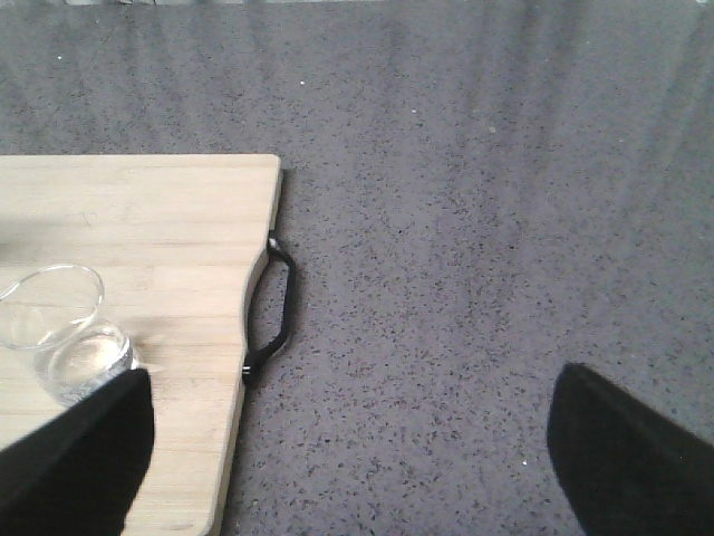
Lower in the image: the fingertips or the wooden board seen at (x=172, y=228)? The fingertips
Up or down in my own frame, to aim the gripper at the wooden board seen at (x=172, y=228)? Down
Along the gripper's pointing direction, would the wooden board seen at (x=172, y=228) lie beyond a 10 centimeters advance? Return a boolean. True
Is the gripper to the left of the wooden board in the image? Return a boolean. False
